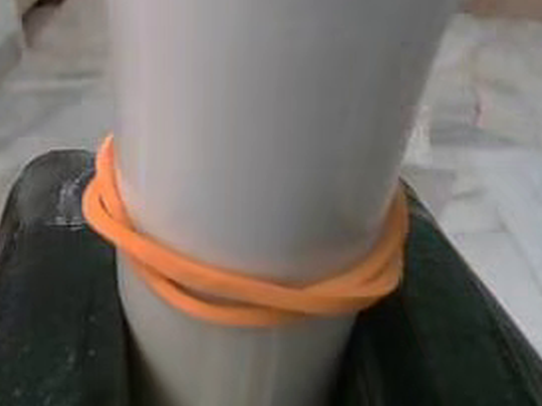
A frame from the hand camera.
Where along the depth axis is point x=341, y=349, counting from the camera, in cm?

It's about 7.0 centimetres away.

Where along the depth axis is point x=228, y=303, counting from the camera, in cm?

It's about 6.0 centimetres away.

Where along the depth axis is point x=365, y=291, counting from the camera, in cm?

It's about 6.2 centimetres away.

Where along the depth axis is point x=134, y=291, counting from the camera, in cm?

It's about 6.2 centimetres away.

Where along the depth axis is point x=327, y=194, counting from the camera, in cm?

It's about 5.7 centimetres away.

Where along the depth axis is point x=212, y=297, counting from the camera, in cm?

It's about 5.9 centimetres away.

